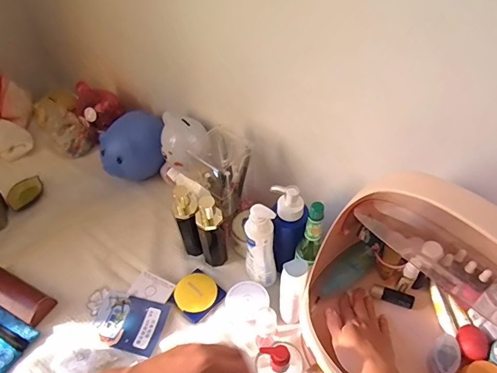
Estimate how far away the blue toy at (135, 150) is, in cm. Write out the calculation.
Edge pixels: (133, 110), (133, 182)
Real size ≈ 16.0 cm
Size in the image = 182 - 110 = 72 px
Focal length ≈ 410 px
Distance = focal length · real size / size in the image = 410 · 16.0 / 72 = 91.1 cm
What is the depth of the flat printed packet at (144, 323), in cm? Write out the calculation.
Edge pixels: (150, 301), (131, 353)
Real size ≈ 10.1 cm
Size in the image = √((150 - 131)² + (353 - 301)²) = 55 px
Distance = focal length · real size / size in the image = 410 · 10.1 / 55 = 75.3 cm
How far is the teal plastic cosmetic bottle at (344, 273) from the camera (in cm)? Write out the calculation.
Edge pixels: (316, 295), (371, 248)
Real size ≈ 11.3 cm
Size in the image = √((371 - 316)² + (295 - 248)²) = 72 px
Distance = focal length · real size / size in the image = 410 · 11.3 / 72 = 64.3 cm
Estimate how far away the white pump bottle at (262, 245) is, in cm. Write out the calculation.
Edge pixels: (262, 204), (263, 286)
Real size ≈ 14.1 cm
Size in the image = √((263 - 262)² + (286 - 204)²) = 82 px
Distance = focal length · real size / size in the image = 410 · 14.1 / 82 = 70.5 cm
